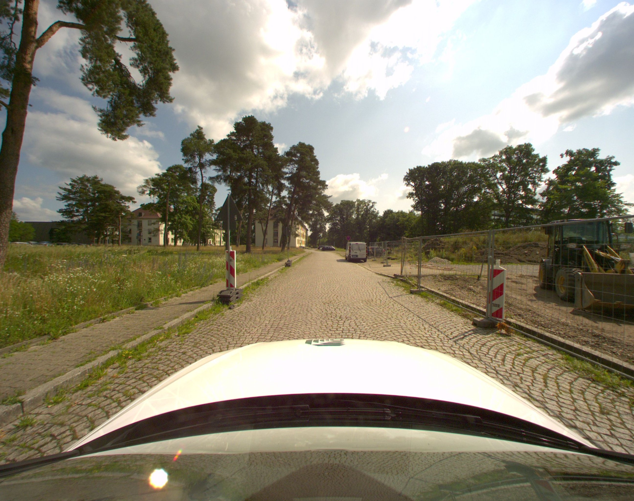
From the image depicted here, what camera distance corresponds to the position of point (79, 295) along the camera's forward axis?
461 cm

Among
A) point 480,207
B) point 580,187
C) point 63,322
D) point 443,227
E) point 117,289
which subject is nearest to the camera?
point 63,322

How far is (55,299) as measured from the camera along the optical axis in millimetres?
4173

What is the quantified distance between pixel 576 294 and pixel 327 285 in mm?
7102

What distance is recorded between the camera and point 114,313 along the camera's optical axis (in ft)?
15.6

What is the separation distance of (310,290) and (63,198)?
91.8 meters

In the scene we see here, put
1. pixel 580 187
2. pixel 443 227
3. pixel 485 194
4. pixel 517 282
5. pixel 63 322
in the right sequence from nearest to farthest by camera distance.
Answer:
pixel 63 322
pixel 517 282
pixel 580 187
pixel 485 194
pixel 443 227

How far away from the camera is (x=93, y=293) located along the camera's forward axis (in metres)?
4.78

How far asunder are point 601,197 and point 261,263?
60.0m

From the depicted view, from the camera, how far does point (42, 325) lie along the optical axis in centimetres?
374

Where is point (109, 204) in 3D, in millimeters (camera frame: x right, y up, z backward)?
(-42717, 8907, -47905)

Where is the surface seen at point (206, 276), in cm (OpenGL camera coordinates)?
(-429, -99, -885)

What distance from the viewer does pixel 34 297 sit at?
13.6ft

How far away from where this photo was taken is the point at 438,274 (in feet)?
36.7

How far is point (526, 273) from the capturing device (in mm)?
12688

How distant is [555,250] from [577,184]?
55095 mm

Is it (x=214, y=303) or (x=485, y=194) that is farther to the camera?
(x=485, y=194)

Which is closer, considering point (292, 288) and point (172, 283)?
point (172, 283)

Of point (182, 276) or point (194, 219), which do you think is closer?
point (182, 276)

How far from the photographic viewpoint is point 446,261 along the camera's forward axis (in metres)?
21.1

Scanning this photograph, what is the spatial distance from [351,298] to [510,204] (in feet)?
219

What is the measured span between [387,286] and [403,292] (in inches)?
44.6

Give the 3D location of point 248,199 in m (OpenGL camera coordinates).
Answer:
(-8.99, 6.01, -29.13)
